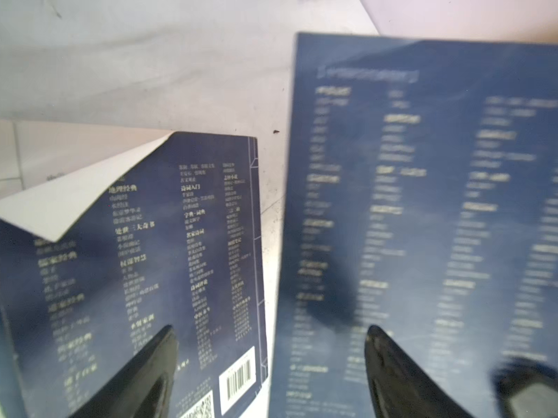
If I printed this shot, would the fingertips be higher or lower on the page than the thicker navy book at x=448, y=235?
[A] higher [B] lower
B
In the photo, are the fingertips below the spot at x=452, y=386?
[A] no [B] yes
A
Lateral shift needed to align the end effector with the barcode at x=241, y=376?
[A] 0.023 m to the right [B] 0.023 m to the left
B
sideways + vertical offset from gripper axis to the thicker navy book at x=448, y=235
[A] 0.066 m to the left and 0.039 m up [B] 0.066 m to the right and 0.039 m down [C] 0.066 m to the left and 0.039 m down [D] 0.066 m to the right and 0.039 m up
D
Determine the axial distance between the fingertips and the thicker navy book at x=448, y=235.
0.012 m.
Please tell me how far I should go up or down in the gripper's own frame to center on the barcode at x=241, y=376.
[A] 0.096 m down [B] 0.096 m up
A
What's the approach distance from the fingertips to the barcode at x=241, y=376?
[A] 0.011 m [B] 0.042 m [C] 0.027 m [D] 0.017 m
B
